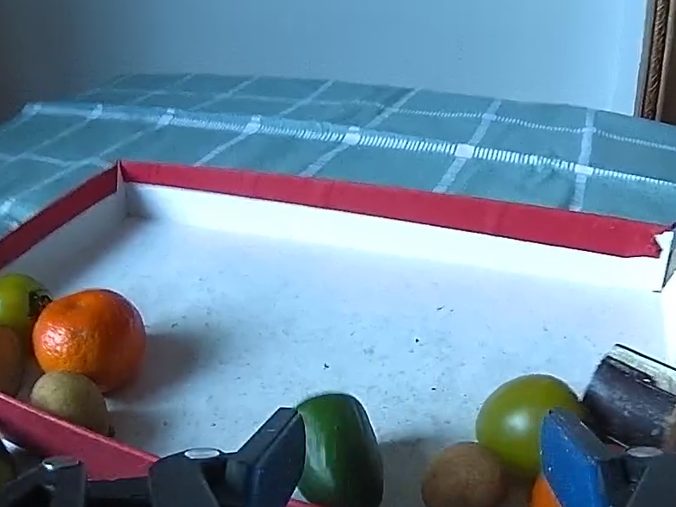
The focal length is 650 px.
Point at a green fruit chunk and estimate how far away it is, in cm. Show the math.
Location: (514, 410)
Endpoints: (498, 456), (554, 377)
Apparent size = sqrt((554 - 498)**2 + (456 - 377)**2) = 97 px
True size ~ 3.1 cm
Distance = focal length * true size / apparent size = 650 * 3.1 / 97 = 20.8 cm
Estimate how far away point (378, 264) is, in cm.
31.6
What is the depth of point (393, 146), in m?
0.487
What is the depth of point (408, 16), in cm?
81.2
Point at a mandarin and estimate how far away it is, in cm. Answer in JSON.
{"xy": [88, 333], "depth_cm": 21.2}
